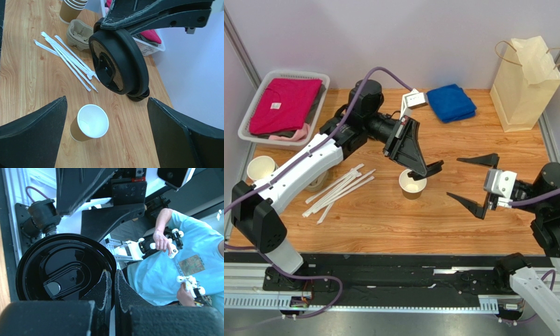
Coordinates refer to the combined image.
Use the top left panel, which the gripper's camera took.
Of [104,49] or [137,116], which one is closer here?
[104,49]

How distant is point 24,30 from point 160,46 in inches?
23.12

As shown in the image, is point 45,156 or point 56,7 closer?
point 45,156

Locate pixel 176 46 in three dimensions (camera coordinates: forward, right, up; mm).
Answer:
(811, 310, 180)

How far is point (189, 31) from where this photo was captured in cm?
21.4

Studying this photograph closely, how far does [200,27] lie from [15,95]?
446 millimetres

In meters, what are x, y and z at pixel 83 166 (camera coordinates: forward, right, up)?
(0.445, -0.076, -0.220)

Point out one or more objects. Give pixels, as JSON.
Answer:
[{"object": "cardboard carrier", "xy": [80, 35]}]

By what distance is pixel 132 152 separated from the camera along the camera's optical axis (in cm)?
55.2

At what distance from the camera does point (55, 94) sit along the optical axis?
0.50 metres

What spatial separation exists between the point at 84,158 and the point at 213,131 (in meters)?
0.44

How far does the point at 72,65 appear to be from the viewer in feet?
1.92

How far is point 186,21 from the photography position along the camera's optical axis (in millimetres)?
186

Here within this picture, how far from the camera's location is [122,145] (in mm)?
545

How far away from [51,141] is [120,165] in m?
0.45

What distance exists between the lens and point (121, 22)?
0.484 ft

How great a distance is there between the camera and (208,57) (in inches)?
27.11

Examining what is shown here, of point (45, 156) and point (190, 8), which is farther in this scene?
point (190, 8)
